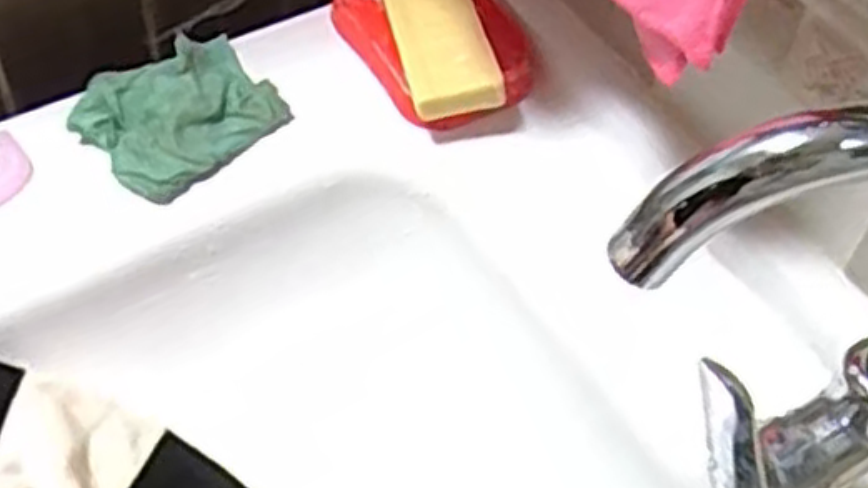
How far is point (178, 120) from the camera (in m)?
0.613
